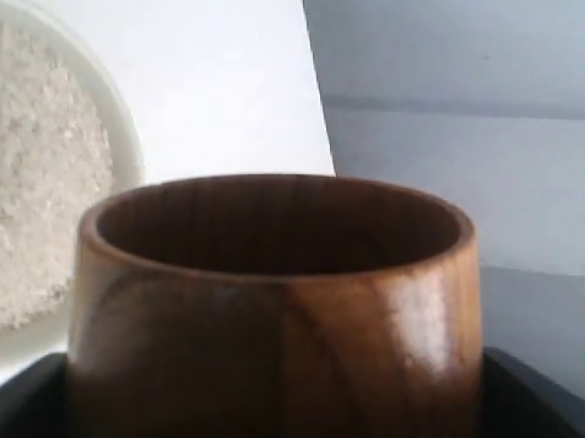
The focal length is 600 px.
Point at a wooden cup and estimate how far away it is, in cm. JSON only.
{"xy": [276, 361], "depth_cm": 7.6}
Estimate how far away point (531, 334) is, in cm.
67.9
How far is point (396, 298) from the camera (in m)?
0.080
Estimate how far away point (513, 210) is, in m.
0.586
